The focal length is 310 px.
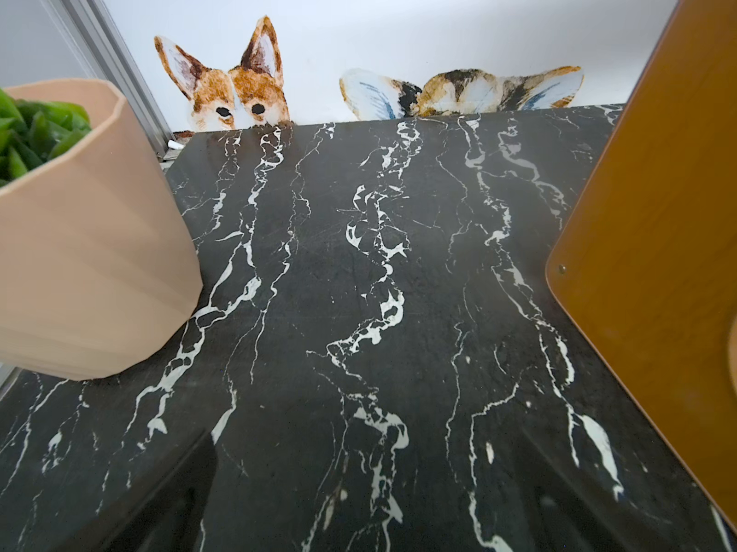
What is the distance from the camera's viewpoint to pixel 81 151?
122 millimetres

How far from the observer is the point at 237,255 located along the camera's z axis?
0.246m

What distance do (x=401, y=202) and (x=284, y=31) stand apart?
0.780ft

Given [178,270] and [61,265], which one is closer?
[61,265]

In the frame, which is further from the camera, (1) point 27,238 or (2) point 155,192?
(2) point 155,192

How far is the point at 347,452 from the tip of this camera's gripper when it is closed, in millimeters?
72

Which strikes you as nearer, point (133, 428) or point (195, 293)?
point (133, 428)

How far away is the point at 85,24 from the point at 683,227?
1.753 ft

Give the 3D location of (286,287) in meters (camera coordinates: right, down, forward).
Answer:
(-0.060, 0.007, 0.224)

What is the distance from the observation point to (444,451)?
0.511ft

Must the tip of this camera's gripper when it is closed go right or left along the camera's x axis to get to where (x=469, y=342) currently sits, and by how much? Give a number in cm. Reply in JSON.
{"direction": "right", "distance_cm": 6.2}

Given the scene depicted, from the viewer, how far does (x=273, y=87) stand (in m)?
0.379

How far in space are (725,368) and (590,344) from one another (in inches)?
2.51

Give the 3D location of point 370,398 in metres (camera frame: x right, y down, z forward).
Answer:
(0.001, 0.064, 0.173)

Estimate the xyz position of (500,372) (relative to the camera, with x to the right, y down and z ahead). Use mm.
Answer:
(75, 52, 178)

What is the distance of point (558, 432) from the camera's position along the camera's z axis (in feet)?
0.520

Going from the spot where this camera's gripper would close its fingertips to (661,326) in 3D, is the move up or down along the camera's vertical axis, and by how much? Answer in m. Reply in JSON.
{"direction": "up", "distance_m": 0.027}

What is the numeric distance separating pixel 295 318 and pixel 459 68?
338 mm

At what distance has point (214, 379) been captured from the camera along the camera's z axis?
0.185 meters

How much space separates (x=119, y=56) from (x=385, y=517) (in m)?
0.503

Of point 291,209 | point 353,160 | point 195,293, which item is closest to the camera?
point 195,293

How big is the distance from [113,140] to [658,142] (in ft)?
0.751

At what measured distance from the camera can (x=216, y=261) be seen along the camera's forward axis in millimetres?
244

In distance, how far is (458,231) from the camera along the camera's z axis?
24.9cm

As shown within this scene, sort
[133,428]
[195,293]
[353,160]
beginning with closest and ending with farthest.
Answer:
1. [133,428]
2. [195,293]
3. [353,160]

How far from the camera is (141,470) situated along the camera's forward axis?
6.21 inches

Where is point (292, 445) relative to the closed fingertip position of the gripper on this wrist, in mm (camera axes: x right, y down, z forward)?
(-38, 33, 65)
